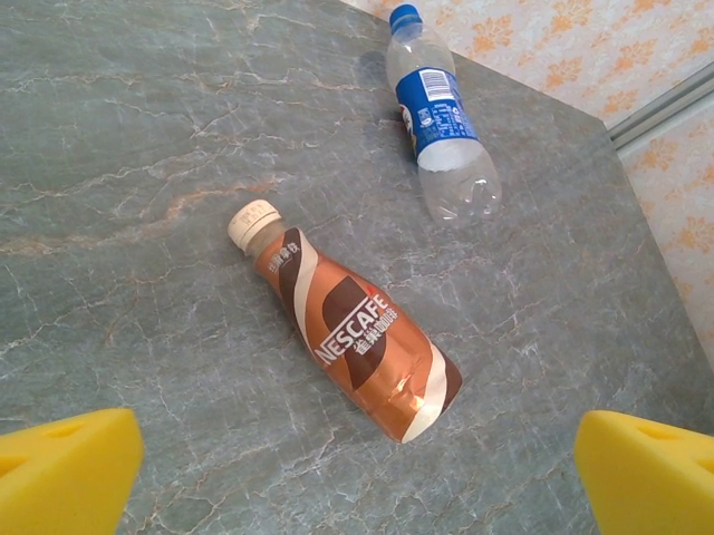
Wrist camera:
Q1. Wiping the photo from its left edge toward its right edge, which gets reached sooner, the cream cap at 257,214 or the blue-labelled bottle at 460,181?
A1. the cream cap

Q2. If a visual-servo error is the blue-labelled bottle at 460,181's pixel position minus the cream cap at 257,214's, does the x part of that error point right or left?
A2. right

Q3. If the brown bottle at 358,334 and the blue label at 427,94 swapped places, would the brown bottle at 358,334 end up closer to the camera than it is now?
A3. no

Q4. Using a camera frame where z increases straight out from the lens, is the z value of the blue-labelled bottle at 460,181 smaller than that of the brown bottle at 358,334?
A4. no

